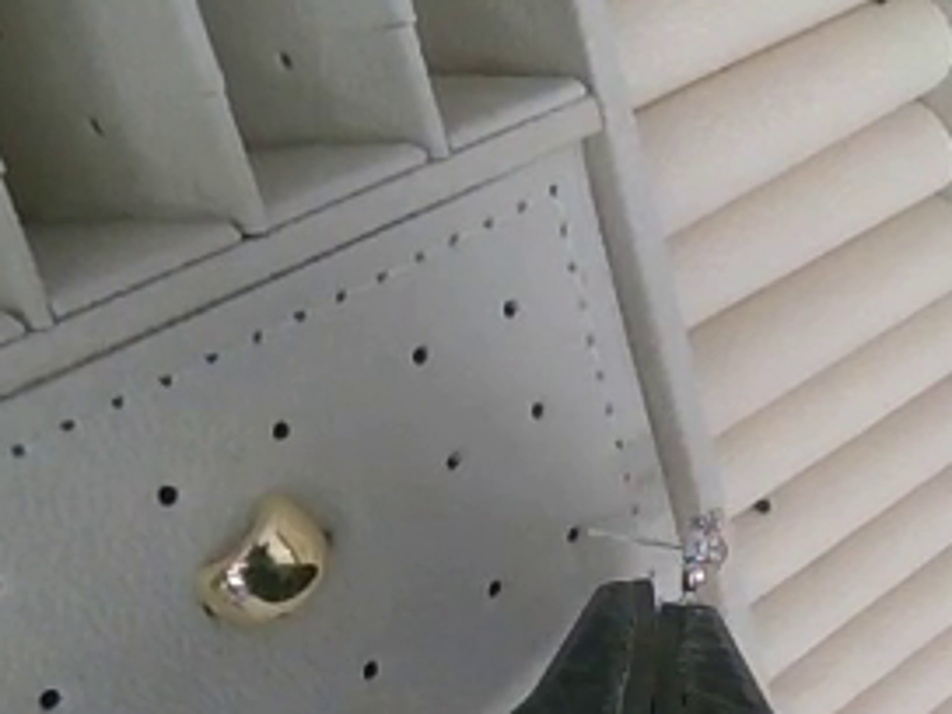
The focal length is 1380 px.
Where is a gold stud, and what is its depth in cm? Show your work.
Pixel: (271, 572)
Edges: (225, 616), (311, 520)
Size in the image = sqrt((311 - 225)**2 + (616 - 520)**2) = 129 px
Physical size ~ 1.2 cm
Depth = focal length * physical size / size in the image = 1380 * 1.2 / 129 = 12.8 cm
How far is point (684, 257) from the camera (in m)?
0.166
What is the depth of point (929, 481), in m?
0.207
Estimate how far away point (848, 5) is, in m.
0.175
